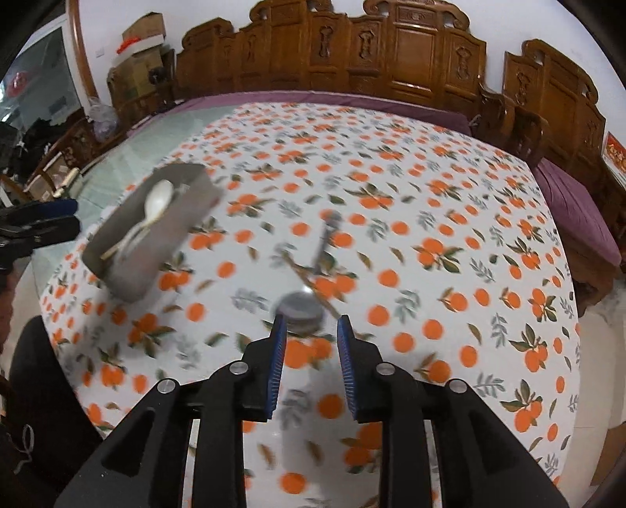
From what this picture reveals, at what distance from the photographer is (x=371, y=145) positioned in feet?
1.301

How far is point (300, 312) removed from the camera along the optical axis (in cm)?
20.8

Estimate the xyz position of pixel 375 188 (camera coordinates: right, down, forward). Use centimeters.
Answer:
(8.9, -10.5, 31.7)

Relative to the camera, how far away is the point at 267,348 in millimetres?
88

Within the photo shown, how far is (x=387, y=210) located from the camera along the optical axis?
0.289 meters

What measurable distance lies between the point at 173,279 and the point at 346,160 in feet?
1.020

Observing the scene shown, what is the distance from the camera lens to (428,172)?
0.341m

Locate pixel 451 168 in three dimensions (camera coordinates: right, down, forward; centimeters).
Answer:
(24.8, -16.8, 35.0)

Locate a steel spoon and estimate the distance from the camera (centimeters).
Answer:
[301, 305], 21.5 centimeters

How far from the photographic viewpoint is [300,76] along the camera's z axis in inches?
40.79

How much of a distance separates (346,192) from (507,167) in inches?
16.10

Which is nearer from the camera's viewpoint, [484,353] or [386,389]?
[386,389]

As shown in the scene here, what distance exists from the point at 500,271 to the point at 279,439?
292 millimetres

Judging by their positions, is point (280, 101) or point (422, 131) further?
point (280, 101)

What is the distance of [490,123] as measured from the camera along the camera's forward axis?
534 mm

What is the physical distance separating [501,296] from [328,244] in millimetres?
209

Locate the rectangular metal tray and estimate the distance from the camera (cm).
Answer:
(129,274), 21.1 cm

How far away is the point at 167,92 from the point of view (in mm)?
1312

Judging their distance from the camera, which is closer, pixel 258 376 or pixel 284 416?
pixel 258 376
